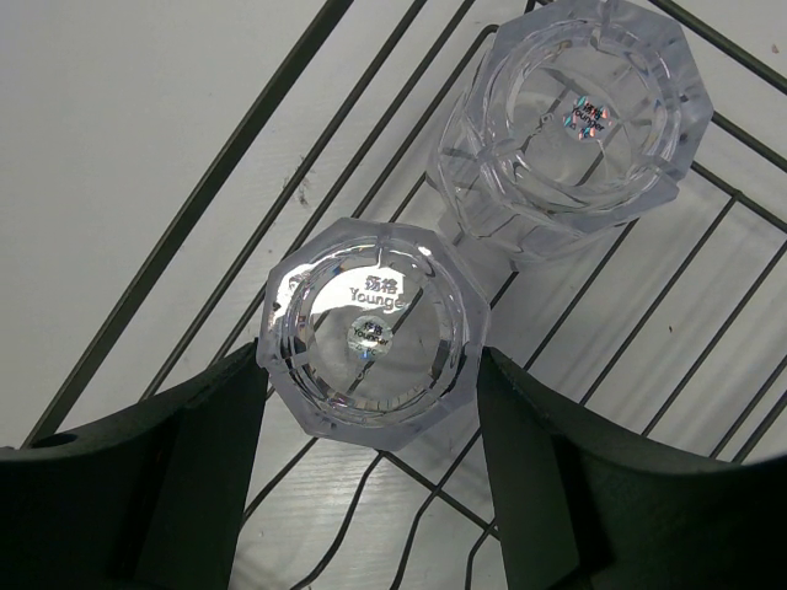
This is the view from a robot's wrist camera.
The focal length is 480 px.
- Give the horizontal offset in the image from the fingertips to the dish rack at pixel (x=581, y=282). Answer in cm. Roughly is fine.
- Estimate: 10 cm to the right.
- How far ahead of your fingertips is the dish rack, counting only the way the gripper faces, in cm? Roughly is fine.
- Around 8 cm to go.
